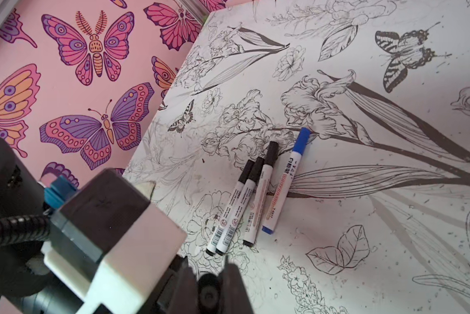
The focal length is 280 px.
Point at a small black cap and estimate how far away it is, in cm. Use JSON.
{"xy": [254, 176], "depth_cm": 39.3}
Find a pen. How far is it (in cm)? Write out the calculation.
Location: (292, 166)
Opposite edges: (266, 232), (306, 128)
Span in pixels = sqrt((306 - 266)**2 + (232 - 128)**2) = 111 px
True span ~ 13.6 cm
Depth = focal length * true span / span in pixels = 280 * 13.6 / 111 = 34.3 cm
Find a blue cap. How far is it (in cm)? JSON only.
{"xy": [303, 136], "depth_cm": 36.8}
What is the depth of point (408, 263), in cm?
24.3
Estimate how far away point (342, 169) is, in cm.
32.3
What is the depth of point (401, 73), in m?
0.327
